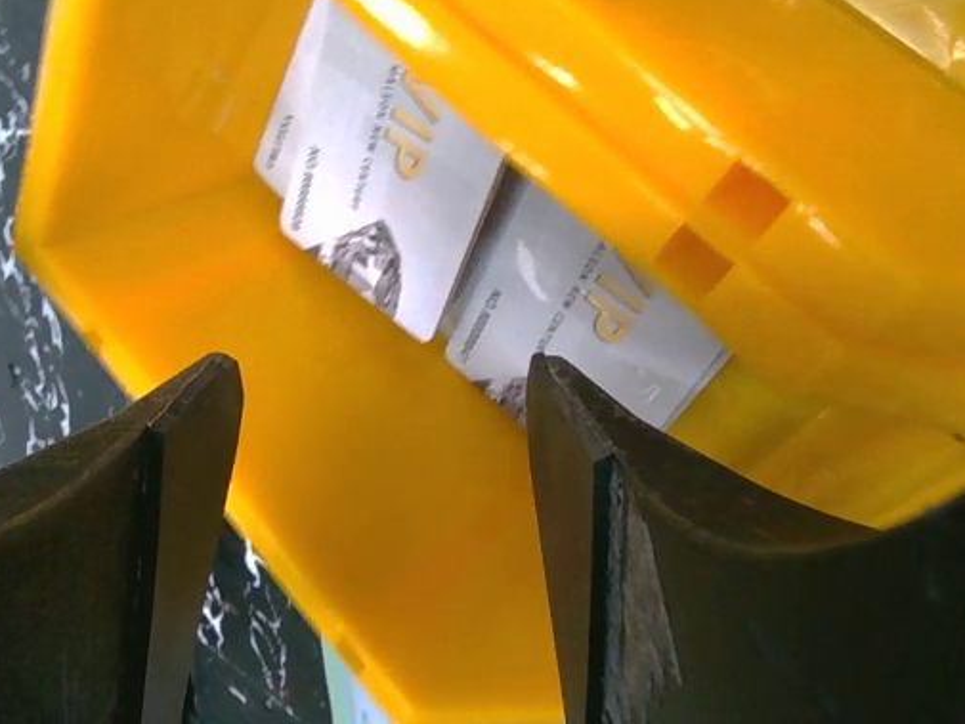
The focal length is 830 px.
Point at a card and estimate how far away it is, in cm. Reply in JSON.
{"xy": [564, 302], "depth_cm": 18.9}
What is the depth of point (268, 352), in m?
0.196
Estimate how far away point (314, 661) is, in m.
0.330
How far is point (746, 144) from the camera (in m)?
0.088
